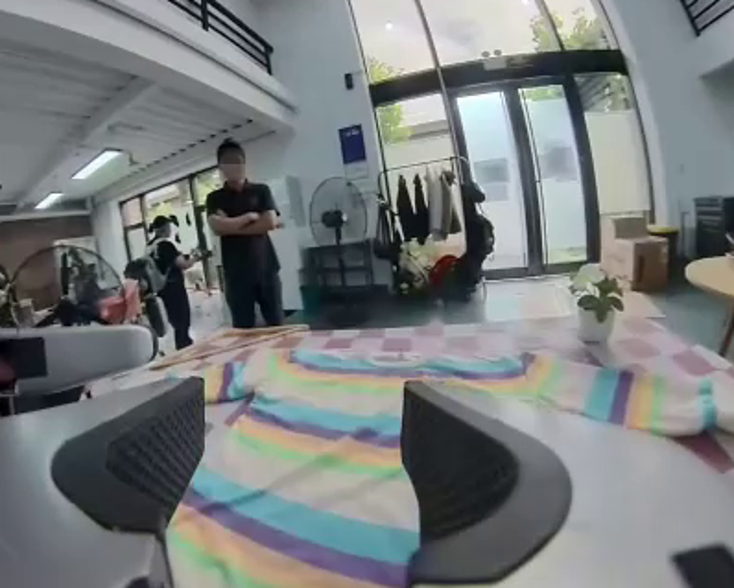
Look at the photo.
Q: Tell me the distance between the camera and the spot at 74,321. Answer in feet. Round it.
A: In camera coordinates, the spot at 74,321 has a depth of 3ft.
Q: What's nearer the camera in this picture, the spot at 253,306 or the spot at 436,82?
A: Of the spot at 253,306 and the spot at 436,82, nearest the camera position is the spot at 253,306.
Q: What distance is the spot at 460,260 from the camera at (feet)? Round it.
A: Seen from the camera, the spot at 460,260 lies at a depth of 10ft.
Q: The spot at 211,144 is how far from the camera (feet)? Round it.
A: Looking through the camera, the spot at 211,144 is about 11ft away.
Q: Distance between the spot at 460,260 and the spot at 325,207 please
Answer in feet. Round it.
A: The spot at 460,260 and the spot at 325,207 sit about 5ft from each other.
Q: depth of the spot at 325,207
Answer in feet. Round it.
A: In this image, the depth of the spot at 325,207 is roughly 9ft.
